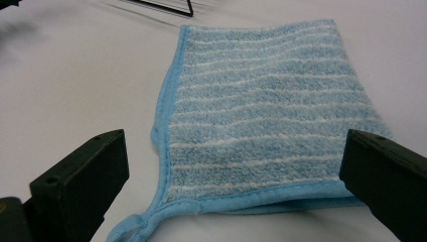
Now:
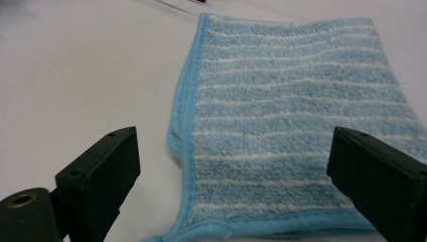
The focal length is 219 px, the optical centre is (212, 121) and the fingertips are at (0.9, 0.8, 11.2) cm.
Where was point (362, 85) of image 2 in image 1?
[321, 77]
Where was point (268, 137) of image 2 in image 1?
[233, 125]
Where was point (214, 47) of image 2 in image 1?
[193, 53]
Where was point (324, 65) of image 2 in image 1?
[287, 61]
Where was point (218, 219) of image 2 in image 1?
[189, 198]
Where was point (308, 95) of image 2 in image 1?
[271, 88]
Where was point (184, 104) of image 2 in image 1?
[165, 103]
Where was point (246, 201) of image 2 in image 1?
[214, 182]
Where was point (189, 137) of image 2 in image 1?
[166, 129]
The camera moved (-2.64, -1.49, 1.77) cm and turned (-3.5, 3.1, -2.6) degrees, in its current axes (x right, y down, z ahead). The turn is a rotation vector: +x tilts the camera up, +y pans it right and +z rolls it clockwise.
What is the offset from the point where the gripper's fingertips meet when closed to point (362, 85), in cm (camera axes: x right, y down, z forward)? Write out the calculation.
Match in image 1: (321, 77)
Lens distortion: small
With the camera's turn undone = (321, 77) rotated by (3.5, -3.1, 2.6) degrees = (310, 69)
Parallax in x = 310 − 362 = -52 px
Pixels from centre = 310 − 212 = 98 px
Depth = (focal length × move right − pixels from centre × move ahead) / parallax = (219 × (-2.64) − 98 × 1.77) / (-52) = (-578.16 − 173.46) / (-52) = -751.62 / (-52) = 14.5 cm
Right of the camera = (x − centre x) × depth / focal length = (362 − 212) × 14.5 / 219 = 9.9 cm
Down from the camera = (y − centre y) × depth / focal length = (85 − 121) × 14.5 / 219 = -2.4 cm
From the fingertips = (right, down, depth) − fingertips = (9.9, -2.4, 14.5) − (0.9, 0.8, 11.2) = (9.0, -3.2, 3.3) cm
Would closing now pinch that exact spot? no
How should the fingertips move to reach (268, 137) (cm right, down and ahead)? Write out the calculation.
Match in image 1: (233, 125)
Lens distortion: small
With the camera's turn undone = (233, 125) rotated by (3.5, -3.1, 2.6) degrees = (221, 112)
Parallax in x = 221 − 268 = -47 px
Pixels from centre = 221 − 212 = 9 px
Depth = (focal length × move right − pixels from centre × move ahead) / parallax = (219 × (-2.64) − 9 × 1.77) / (-47) = (-578.16 − 15.93) / (-47) = -594.09 / (-47) = 12.6 cm
Right of the camera = (x − centre x) × depth / focal length = (268 − 212) × 12.6 / 219 = 3.2 cm
Down from the camera = (y − centre y) × depth / focal length = (137 − 121) × 12.6 / 219 = 0.9 cm
From the fingertips = (right, down, depth) − fingertips = (3.2, 0.9, 12.6) − (0.9, 0.8, 11.2) = (2.3, 0.1, 1.4) cm
Would closing now pinch that exact spot? maybe
